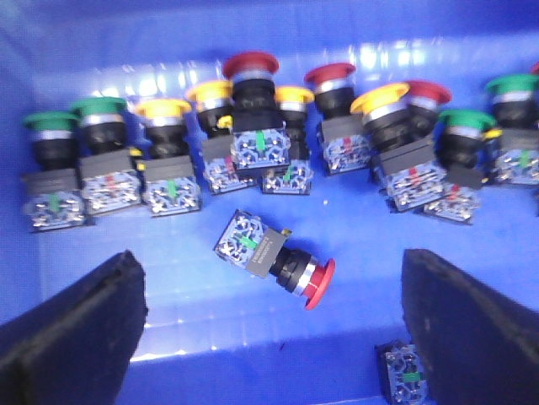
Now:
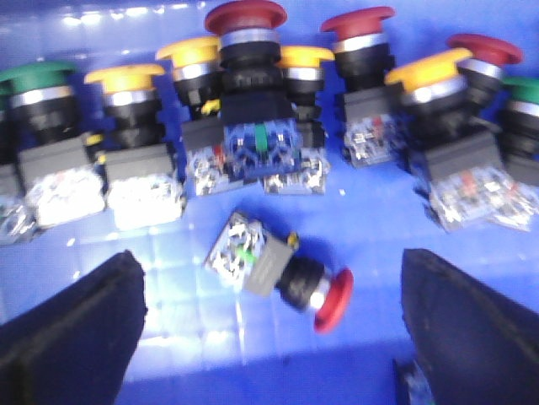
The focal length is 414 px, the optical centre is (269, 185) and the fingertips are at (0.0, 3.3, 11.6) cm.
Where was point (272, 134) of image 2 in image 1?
[269, 139]
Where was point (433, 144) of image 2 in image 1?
[386, 150]
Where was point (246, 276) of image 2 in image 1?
[248, 258]
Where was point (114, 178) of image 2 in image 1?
[149, 180]
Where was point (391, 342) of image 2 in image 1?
[371, 329]
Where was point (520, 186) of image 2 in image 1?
[462, 189]
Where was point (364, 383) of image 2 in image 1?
[350, 367]
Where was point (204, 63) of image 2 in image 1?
[220, 99]
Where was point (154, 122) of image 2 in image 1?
[181, 141]
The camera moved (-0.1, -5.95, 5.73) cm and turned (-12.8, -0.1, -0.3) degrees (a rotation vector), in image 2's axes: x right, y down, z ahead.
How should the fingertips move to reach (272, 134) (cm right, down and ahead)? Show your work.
Same point in image 1: (269, 139)
Lens distortion: small
Corrected for the turn = (269, 139) rotated by (12.8, 0.1, 0.3) degrees = (270, 41)
Shift in y = 41 - 134 = -93 px
Pixels from centre = 41 - 185 = -144 px
Depth = (focal length * move down - pixels from centre * move ahead) / shift = (414 * (-5.95) - (-144) * 5.73) / (-93) = (-2463.3 - (-825.12)) / (-93) = -1638.18 / (-93) = 17.6 cm
Right of the camera = (x - centre x) * depth / focal length = (272 - 269) * 17.6 / 414 = 0.1 cm
Down from the camera = (y - centre y) * depth / focal length = (134 - 185) * 17.6 / 414 = -2.2 cm
Offset = (right, down, depth) - fingertips = (0.1, -2.2, 17.6) - (0.0, 3.3, 11.6) = (0.1, -5.5, 6.0) cm
Between the fingers? no
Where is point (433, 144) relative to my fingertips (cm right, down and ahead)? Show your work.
Same point in image 1: (386, 150)
Lens distortion: small
Corrected for the turn = (386, 150) rotated by (12.8, 0.1, 0.3) degrees = (393, 54)
Shift in y = 54 - 144 = -90 px
Pixels from centre = 54 - 185 = -131 px
Depth = (focal length * move down - pixels from centre * move ahead) / shift = (414 * (-5.95) - (-131) * 5.73) / (-90) = (-2463.3 - (-750.63)) / (-90) = -1712.67 / (-90) = 19.0 cm
Right of the camera = (x - centre x) * depth / focal length = (433 - 269) * 19.0 / 414 = 7.5 cm
Down from the camera = (y - centre y) * depth / focal length = (144 - 185) * 19.0 / 414 = -1.9 cm
Offset = (right, down, depth) - fingertips = (7.5, -1.9, 19.0) - (0.0, 3.3, 11.6) = (7.5, -5.2, 7.4) cm
Between the fingers? no
